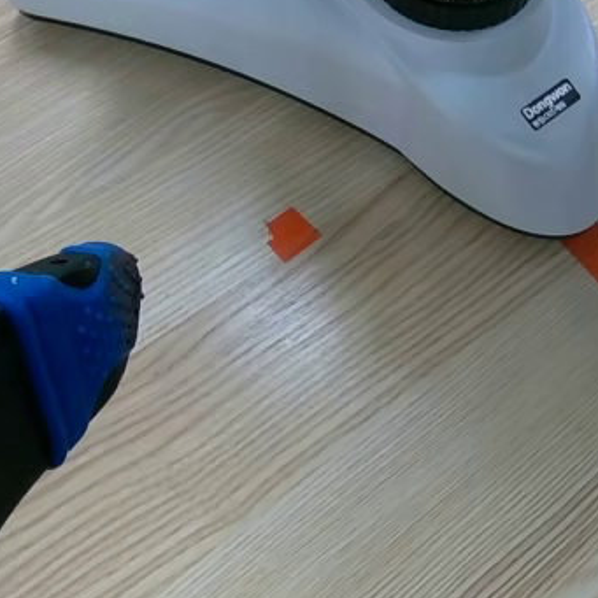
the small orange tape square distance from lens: 295 mm
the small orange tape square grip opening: 19 mm
